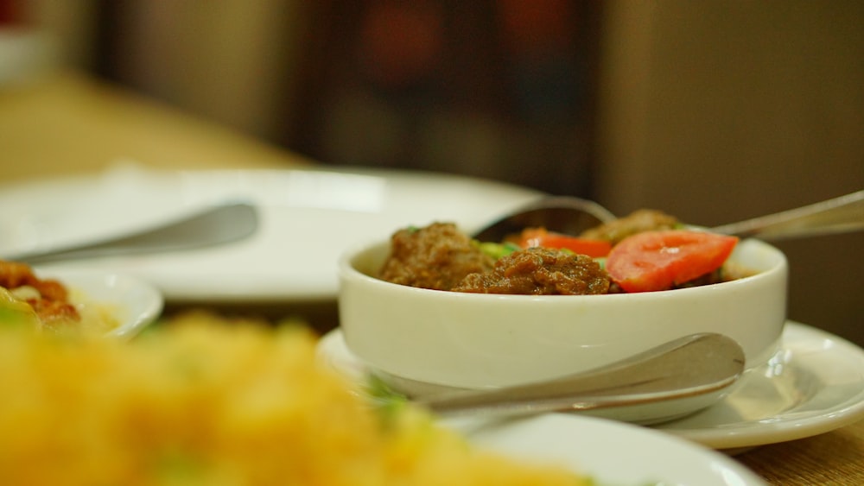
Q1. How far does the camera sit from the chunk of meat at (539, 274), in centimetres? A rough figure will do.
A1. 38 cm.

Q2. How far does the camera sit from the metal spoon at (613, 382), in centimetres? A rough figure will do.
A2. 35 cm.

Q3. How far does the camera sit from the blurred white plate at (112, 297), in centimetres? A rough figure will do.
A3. 46 cm.

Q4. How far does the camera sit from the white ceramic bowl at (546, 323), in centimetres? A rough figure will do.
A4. 36 cm.

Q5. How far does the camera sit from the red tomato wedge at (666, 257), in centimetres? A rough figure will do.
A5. 39 cm.

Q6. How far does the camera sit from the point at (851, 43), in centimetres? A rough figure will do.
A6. 53 cm.

